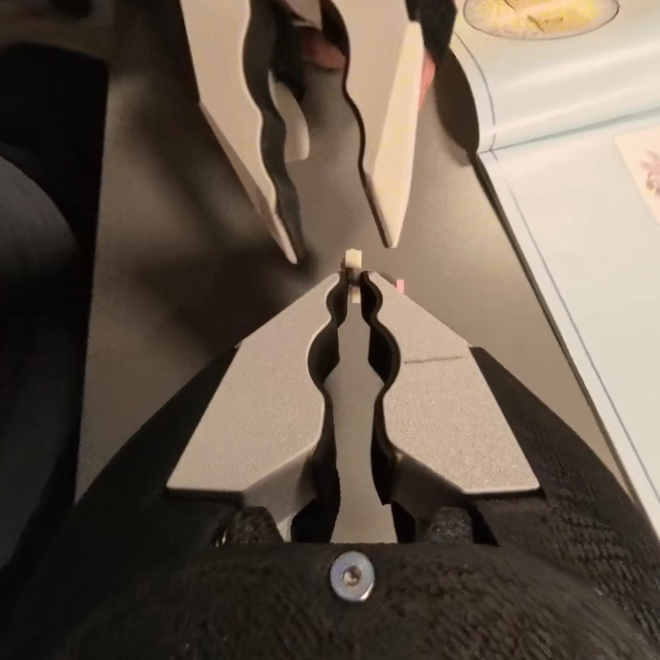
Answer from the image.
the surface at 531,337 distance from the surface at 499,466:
4.9 in
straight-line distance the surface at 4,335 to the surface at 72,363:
1.6 in
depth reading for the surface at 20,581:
9.2 in
